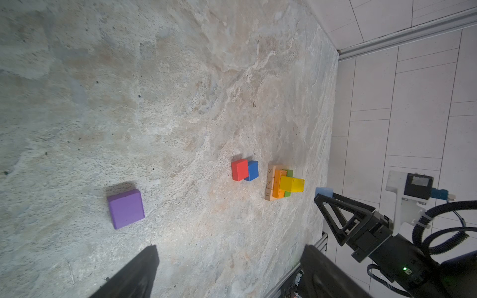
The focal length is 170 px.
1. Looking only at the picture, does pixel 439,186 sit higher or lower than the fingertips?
In the picture, pixel 439,186 appears higher than the fingertips.
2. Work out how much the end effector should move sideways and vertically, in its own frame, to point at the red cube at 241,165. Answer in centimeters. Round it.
Go 2 cm to the right and 5 cm down.
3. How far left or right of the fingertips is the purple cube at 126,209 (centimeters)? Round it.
Looks like 11 cm to the left.
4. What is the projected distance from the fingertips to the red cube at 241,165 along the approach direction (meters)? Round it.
0.20 m.
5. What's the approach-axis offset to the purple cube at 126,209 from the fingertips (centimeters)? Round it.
7 cm in the pointing direction.
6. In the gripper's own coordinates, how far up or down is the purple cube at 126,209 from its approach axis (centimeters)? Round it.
It's 4 cm down.
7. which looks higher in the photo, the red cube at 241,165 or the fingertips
In the photo, the red cube at 241,165 appears higher than the fingertips.
